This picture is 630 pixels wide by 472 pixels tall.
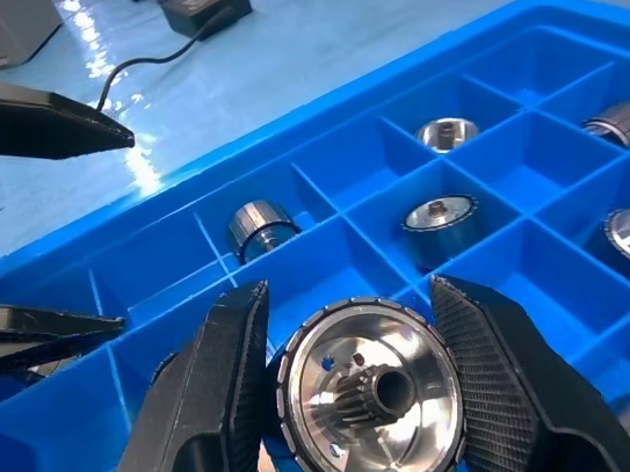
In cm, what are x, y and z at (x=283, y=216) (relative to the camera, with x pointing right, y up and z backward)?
(-1.5, 1.0, -22.1)

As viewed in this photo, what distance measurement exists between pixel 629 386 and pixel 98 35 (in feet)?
2.120

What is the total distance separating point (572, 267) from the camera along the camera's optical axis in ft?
0.581

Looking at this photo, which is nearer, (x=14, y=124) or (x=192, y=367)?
(x=192, y=367)

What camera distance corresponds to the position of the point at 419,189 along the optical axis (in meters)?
0.221

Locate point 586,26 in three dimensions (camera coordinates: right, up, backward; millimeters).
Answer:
(136, 106, -234)

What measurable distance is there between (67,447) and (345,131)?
19.6 cm

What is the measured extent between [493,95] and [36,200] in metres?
0.338

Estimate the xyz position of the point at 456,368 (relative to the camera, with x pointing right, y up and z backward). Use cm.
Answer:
(2.7, -2.6, -8.9)

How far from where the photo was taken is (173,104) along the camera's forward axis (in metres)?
0.405

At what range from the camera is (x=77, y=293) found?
0.695ft

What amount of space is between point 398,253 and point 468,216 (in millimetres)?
39

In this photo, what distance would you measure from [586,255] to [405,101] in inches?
4.86

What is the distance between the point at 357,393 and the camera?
3.23 inches

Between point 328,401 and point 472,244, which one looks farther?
point 472,244

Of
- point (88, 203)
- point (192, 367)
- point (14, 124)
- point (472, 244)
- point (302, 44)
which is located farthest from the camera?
point (302, 44)

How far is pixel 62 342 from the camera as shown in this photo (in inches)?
4.80

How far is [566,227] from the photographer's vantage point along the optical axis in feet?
0.667

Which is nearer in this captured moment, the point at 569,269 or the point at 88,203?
the point at 569,269

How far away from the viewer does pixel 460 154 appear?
22.1 centimetres

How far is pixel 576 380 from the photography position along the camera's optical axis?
0.225ft

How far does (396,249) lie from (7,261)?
18.1 centimetres

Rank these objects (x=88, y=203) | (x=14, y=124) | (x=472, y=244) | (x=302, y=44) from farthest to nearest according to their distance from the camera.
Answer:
(x=302, y=44) > (x=88, y=203) > (x=472, y=244) > (x=14, y=124)
